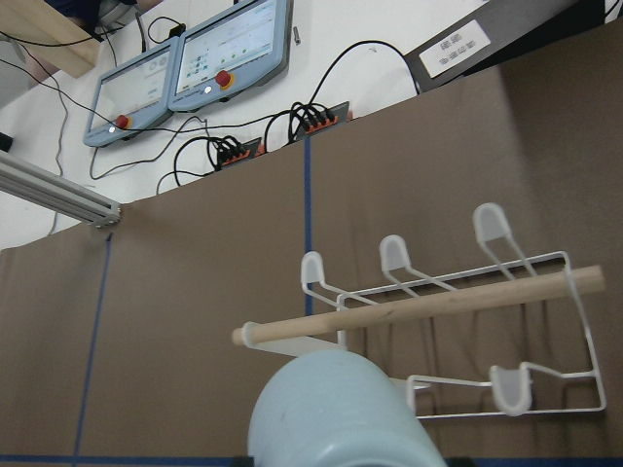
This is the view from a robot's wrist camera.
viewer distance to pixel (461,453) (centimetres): 38
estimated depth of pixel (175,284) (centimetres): 58
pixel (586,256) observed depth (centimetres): 40
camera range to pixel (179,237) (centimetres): 61
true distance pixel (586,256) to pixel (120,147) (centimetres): 85
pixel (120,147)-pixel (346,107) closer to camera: pixel (346,107)
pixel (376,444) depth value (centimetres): 11
